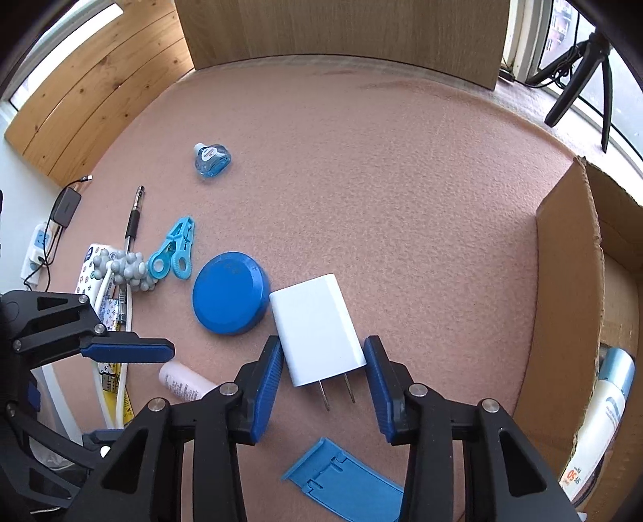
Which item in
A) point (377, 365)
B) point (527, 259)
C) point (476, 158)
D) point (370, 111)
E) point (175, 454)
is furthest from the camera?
point (370, 111)

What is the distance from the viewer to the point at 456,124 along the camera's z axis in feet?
0.530

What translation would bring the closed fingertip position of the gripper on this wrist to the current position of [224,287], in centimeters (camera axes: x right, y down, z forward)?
(-5.7, -3.1, 0.5)

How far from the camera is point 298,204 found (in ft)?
0.520

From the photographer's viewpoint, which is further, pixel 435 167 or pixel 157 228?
pixel 157 228

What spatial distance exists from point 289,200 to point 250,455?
0.166m

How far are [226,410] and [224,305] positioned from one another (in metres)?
0.074

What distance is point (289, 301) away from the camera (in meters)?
0.116

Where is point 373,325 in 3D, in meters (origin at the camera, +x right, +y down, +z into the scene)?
(0.027, 0.025, 0.127)

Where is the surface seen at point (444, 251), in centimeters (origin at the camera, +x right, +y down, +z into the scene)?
(7.1, -1.6, 13.2)

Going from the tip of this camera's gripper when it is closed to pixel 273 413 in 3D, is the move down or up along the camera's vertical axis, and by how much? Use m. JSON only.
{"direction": "down", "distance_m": 0.038}

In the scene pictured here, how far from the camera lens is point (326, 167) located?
0.165m

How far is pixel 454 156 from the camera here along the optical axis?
15.1 cm

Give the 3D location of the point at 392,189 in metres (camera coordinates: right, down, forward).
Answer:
(0.045, -0.058, 0.150)

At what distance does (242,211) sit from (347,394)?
0.451 feet

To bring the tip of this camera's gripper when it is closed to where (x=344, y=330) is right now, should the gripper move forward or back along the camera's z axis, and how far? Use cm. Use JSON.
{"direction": "back", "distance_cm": 2.0}

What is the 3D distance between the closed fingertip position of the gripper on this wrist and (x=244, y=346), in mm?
47

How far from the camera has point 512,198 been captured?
133 millimetres

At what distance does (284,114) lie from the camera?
7.75 inches

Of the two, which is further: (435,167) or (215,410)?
(435,167)

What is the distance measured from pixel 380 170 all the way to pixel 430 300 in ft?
0.307

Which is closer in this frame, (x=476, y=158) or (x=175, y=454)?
(x=175, y=454)

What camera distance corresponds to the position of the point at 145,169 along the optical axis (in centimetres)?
22.0

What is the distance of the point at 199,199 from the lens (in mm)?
179

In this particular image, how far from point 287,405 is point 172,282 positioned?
0.120m

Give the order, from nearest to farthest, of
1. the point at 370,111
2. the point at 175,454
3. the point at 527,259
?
1. the point at 175,454
2. the point at 527,259
3. the point at 370,111

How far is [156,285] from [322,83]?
25.8 cm
